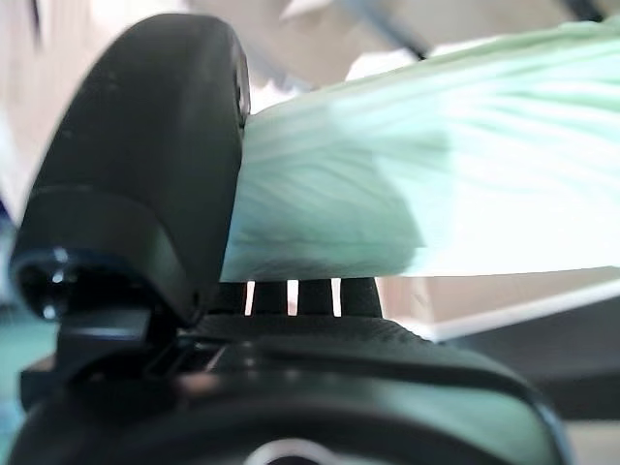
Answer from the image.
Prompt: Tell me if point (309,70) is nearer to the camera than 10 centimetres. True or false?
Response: False.

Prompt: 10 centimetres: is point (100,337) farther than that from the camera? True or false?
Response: False.

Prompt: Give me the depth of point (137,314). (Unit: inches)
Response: 2.0 inches.

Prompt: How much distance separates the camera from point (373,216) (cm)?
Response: 9.7 centimetres.

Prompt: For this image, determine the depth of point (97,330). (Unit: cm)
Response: 5.0 centimetres.

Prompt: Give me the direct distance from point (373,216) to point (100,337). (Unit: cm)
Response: 8.0 centimetres.

